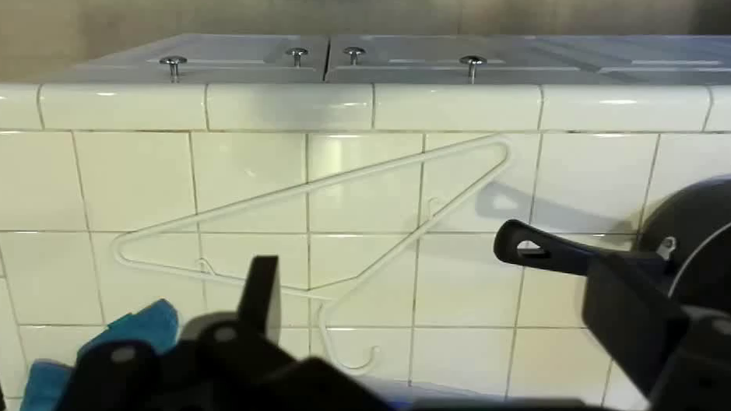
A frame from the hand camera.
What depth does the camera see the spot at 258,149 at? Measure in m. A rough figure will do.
Approx. 0.54 m.
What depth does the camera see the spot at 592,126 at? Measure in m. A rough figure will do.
Approx. 0.55 m.
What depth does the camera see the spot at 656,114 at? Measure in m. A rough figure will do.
Approx. 0.55 m.
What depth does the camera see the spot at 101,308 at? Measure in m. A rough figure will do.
Approx. 0.60 m.
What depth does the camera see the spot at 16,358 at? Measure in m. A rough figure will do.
Approx. 0.62 m.
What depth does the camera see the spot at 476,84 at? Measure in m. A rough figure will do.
Approx. 0.54 m.
